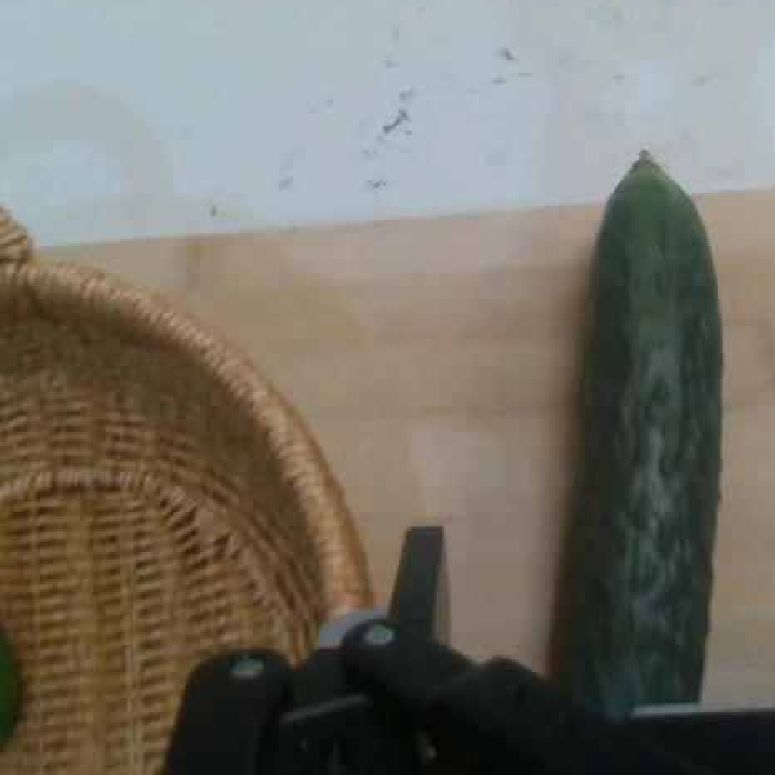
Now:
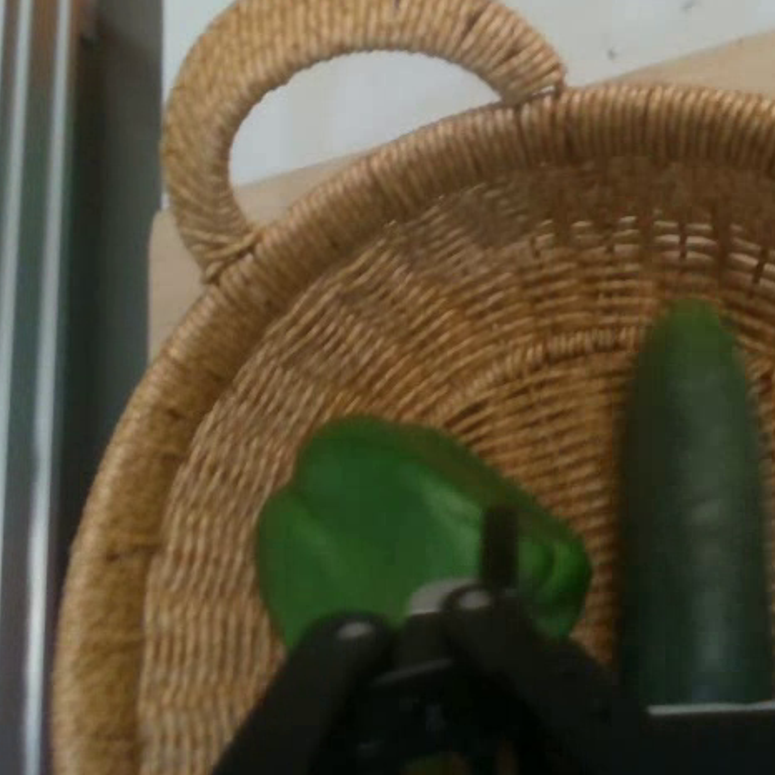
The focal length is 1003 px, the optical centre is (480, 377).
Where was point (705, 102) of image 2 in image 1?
[126, 300]
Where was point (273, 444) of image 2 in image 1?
out of view
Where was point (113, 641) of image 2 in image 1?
out of view
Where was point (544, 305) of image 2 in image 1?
[60, 436]
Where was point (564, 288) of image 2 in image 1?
[79, 424]
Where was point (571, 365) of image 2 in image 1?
[69, 497]
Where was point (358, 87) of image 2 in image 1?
[1, 190]
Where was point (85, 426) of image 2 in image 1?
out of view
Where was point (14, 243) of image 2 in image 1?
out of view
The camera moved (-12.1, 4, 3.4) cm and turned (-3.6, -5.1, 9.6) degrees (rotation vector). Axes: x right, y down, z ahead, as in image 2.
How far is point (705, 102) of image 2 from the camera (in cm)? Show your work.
Match in image 1: (126, 300)
Lens distortion: small
Corrected for the turn = (126, 300) rotated by (3.6, 5.1, -9.6) degrees = (209, 291)
Disparity in x = 209 - 705 = -496 px
Pixels from centre = 209 - 480 = -271 px
Depth = (focal length * move right - pixels from centre * move ahead) / disparity = (1003 * (-12.1) - (-271) * 3.4) / (-496) = (-12136.3 - (-921.4)) / (-496) = -11214.9 / (-496) = 22.6 cm
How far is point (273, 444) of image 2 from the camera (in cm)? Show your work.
Match in image 1: out of view, so can't triangulate
Depth: about 28.1 cm
